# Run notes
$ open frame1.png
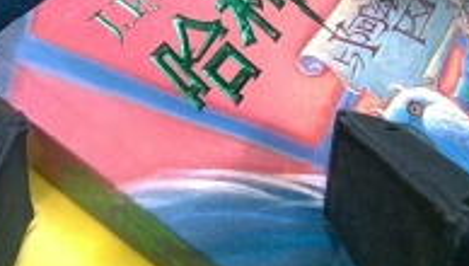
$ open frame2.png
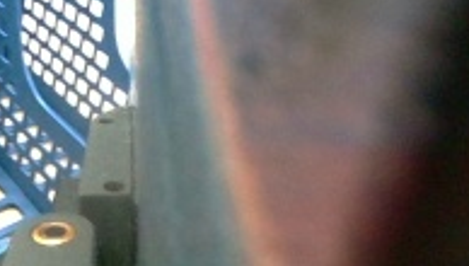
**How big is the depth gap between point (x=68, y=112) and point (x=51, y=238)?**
roughly 363 mm

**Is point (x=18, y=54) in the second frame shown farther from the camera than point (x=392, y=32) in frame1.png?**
yes

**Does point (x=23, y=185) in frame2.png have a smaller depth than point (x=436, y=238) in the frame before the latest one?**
no

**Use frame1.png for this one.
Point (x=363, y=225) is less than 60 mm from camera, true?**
no

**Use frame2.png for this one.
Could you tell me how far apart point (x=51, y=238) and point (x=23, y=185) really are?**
roughly 315 mm

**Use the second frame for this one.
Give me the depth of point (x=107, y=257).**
roughly 90 mm

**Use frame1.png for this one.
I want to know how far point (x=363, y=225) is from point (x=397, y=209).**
roughly 9 mm

